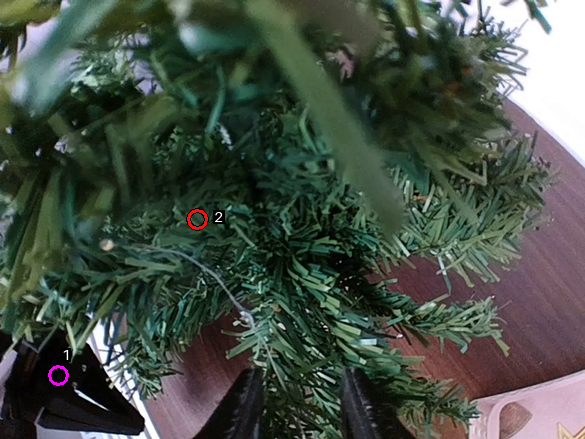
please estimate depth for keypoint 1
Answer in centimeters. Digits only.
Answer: 13.9
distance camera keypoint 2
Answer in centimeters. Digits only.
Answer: 9.0
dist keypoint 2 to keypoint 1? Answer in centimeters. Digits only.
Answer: 16.6
